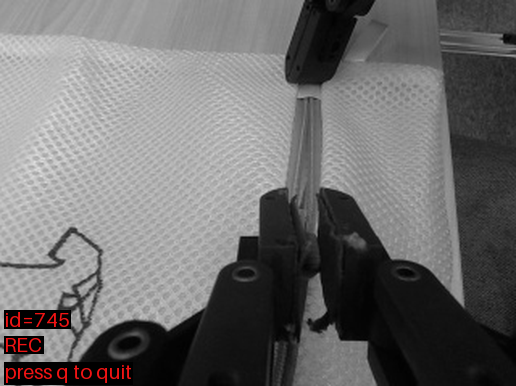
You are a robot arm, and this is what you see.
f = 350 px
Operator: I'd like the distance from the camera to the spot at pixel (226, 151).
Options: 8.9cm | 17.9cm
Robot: 17.9cm
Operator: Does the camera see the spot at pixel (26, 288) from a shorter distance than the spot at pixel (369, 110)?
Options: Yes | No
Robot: Yes
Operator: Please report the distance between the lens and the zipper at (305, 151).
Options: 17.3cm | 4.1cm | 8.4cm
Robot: 17.3cm
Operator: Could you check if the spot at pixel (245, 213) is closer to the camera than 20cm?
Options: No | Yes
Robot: Yes
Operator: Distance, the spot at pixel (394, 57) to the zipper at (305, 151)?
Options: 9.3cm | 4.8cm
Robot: 9.3cm
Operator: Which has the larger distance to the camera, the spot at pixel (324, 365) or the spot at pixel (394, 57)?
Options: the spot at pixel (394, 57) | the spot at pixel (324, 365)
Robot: the spot at pixel (394, 57)
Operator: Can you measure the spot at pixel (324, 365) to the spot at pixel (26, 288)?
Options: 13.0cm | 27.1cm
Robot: 13.0cm
